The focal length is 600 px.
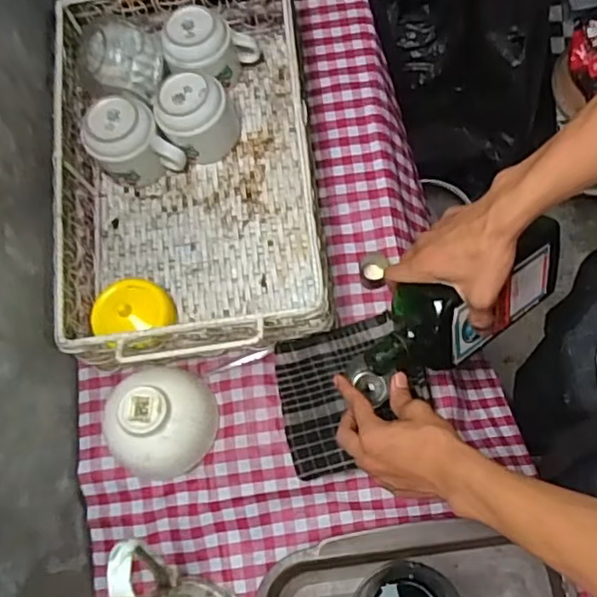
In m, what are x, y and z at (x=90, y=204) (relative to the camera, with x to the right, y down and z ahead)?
(-0.223, -0.099, 0.701)

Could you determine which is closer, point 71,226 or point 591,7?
point 71,226

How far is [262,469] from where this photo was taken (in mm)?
584

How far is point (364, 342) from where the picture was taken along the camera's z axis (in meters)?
0.597

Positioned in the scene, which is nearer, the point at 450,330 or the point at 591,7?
the point at 450,330

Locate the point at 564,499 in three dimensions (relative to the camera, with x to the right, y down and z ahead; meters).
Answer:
(0.175, 0.133, 0.365)

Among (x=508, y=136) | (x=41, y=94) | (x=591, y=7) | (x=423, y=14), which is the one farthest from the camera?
(x=591, y=7)

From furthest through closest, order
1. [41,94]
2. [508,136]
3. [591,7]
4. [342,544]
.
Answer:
[591,7] → [508,136] → [41,94] → [342,544]

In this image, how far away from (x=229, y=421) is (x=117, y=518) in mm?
144

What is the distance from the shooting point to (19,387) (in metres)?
0.548

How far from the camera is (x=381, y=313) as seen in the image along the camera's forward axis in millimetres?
613

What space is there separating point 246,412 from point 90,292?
8.22 inches

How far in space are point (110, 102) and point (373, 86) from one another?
29.1 cm

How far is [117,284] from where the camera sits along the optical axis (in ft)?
2.090

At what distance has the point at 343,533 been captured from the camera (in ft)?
1.856

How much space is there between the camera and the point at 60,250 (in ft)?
2.004

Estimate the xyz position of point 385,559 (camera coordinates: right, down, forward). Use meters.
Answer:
(0.085, 0.254, 0.552)

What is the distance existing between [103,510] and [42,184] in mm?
328

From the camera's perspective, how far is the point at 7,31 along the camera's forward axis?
2.110ft

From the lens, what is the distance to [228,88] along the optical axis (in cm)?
73.9

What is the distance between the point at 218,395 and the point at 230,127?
298 mm

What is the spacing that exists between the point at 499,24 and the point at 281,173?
0.472 metres

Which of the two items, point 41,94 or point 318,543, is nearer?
point 318,543
